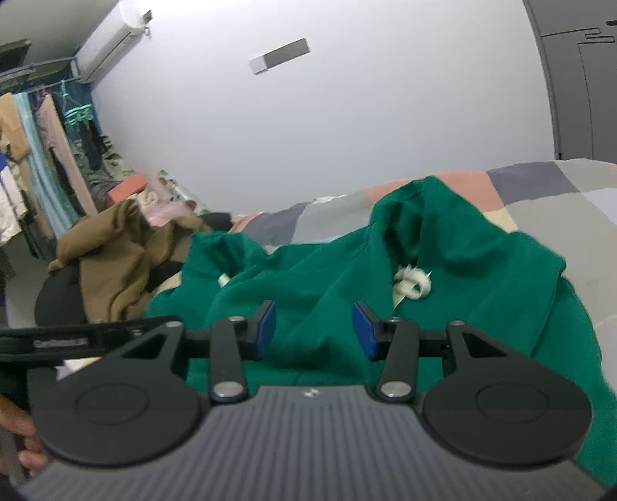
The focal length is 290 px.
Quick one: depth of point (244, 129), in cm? About 155.0 centimetres from the camera.
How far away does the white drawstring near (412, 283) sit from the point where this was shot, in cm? It's roughly 29.5 centimetres from the lens.
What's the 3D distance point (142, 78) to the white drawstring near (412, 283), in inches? Close to 83.7 inches.
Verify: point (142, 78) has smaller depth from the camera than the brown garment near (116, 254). no
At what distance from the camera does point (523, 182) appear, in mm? Somewhere near 401 millimetres.
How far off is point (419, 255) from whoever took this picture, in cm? Approximately 31.9 centimetres.
